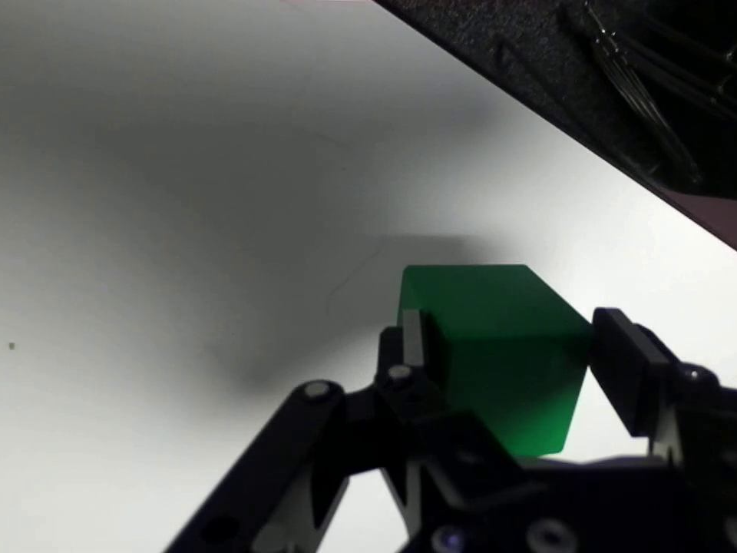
the surface at (695, 425) observed depth = 9 centimetres
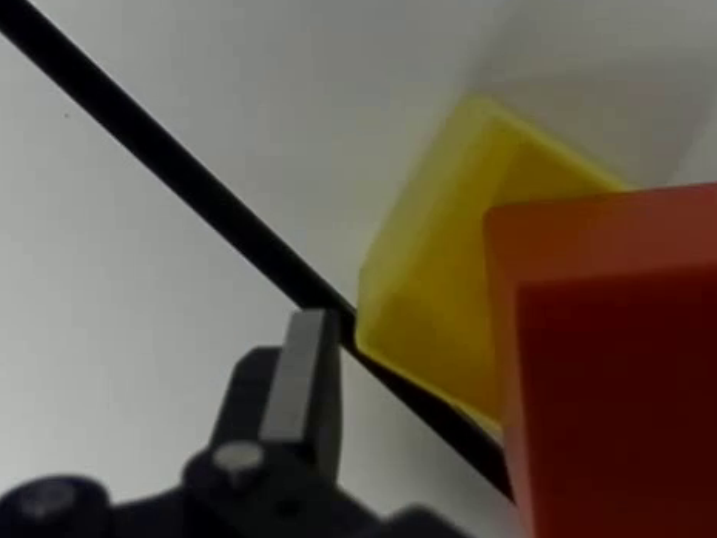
the surface at (702, 464) observed depth = 14 centimetres
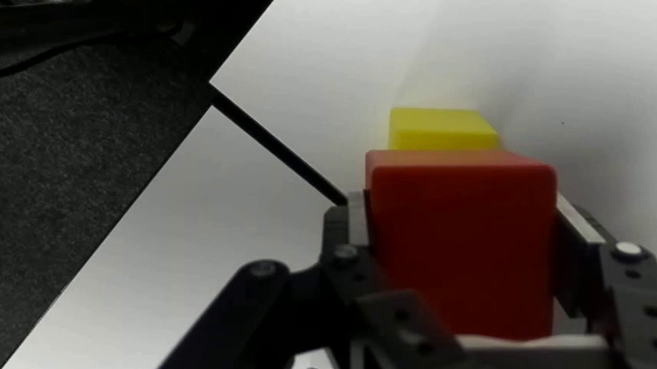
the surface at (265, 228) observed depth = 33 centimetres
